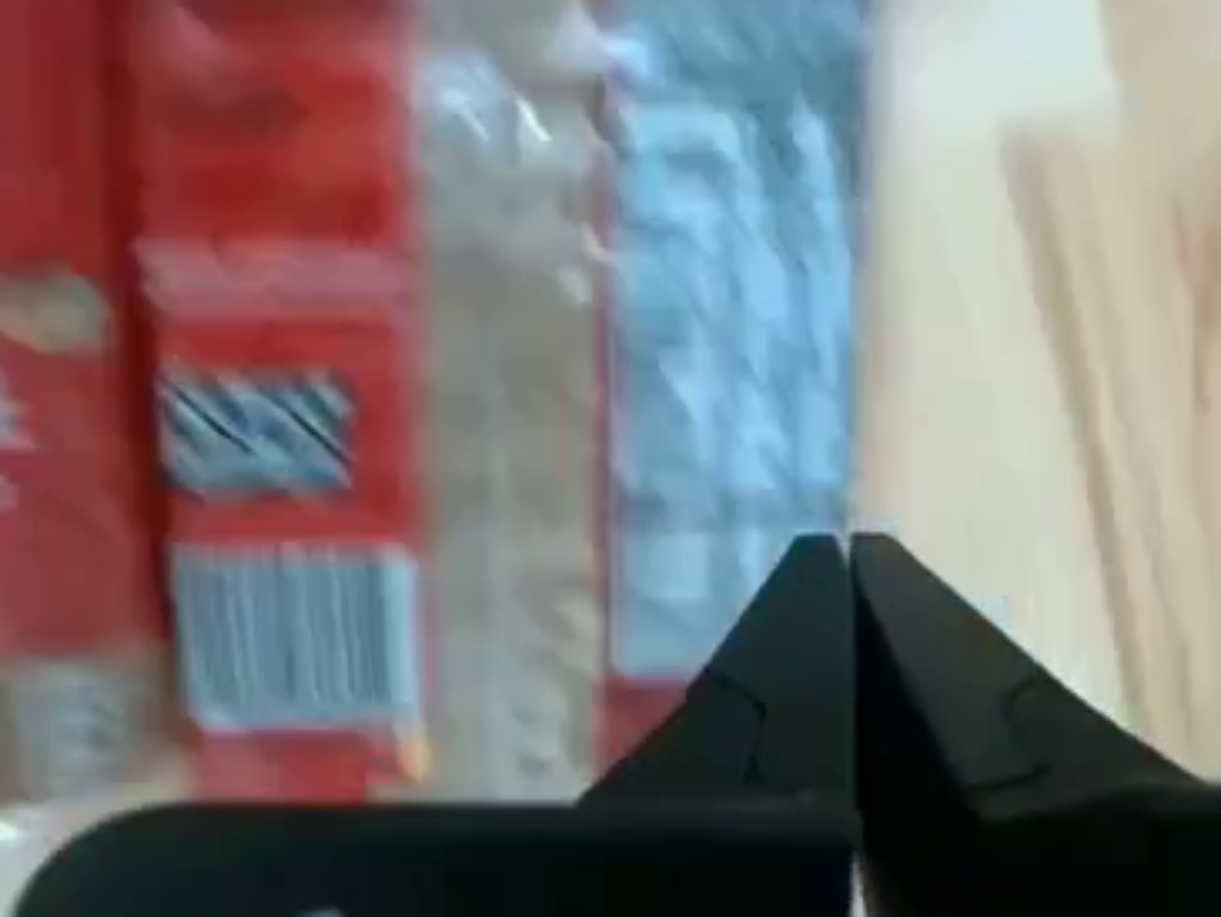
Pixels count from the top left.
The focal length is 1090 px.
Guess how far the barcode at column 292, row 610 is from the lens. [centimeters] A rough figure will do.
Depth: 14 cm.
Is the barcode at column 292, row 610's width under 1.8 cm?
No
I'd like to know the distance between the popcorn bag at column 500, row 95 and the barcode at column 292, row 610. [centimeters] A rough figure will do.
About 7 cm apart.
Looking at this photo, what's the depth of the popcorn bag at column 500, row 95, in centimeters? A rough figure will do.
It's roughly 14 cm from the lens.
